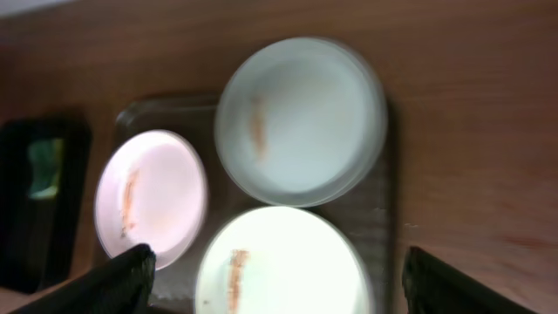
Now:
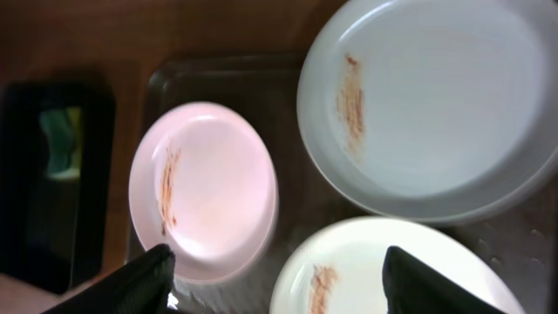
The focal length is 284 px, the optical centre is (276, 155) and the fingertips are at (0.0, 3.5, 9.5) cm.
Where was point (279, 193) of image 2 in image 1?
[209, 196]
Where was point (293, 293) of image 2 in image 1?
[214, 272]
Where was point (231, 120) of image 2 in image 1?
[178, 144]
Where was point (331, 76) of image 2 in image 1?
[242, 109]
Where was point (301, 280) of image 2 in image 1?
[221, 261]
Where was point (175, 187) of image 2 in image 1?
[135, 199]
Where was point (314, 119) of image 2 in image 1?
[229, 140]
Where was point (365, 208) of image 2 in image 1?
[265, 201]
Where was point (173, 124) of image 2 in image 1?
[134, 148]
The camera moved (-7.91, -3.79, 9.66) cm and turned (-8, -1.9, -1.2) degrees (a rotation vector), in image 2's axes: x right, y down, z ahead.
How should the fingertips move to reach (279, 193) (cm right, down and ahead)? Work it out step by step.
Match in image 1: (209, 196)
Lens distortion: small
Without the rotation = (209, 196) rotated by (8, 1.9, 1.2) degrees = (219, 155)
Disparity in x = 219 - 279 = -60 px
Pixels from centre = 219 - 276 = -57 px
Depth = (focal length * move right - pixels from centre * move ahead) / disparity = (284 * (-7.91) - (-57) * 9.66) / (-60) = (-2246.44 - (-550.62)) / (-60) = -1695.82 / (-60) = 28.3 cm
Right of the camera = (x - centre x) * depth / focal length = (279 - 276) * 28.3 / 284 = 0.3 cm
Down from the camera = (y - centre y) * depth / focal length = (193 - 155) * 28.3 / 284 = 3.8 cm
Offset = (right, down, depth) - fingertips = (0.3, 3.8, 28.3) - (0.0, 3.5, 9.5) = (0.3, 0.3, 18.8) cm
Between the fingers? no
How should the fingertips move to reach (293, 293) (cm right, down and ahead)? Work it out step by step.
Match in image 1: (214, 272)
Lens distortion: small
Without the rotation = (214, 272) rotated by (8, 1.9, 1.2) degrees = (224, 226)
Disparity in x = 224 - 293 = -69 px
Pixels from centre = 224 - 276 = -52 px
Depth = (focal length * move right - pixels from centre * move ahead) / disparity = (284 * (-7.91) - (-52) * 9.66) / (-69) = (-2246.44 - (-502.32)) / (-69) = -1744.12 / (-69) = 25.3 cm
Right of the camera = (x - centre x) * depth / focal length = (293 - 276) * 25.3 / 284 = 1.5 cm
Down from the camera = (y - centre y) * depth / focal length = (293 - 155) * 25.3 / 284 = 12.3 cm
Offset = (right, down, depth) - fingertips = (1.5, 12.3, 25.3) - (0.0, 3.5, 9.5) = (1.5, 8.8, 15.8) cm
Between the fingers? no
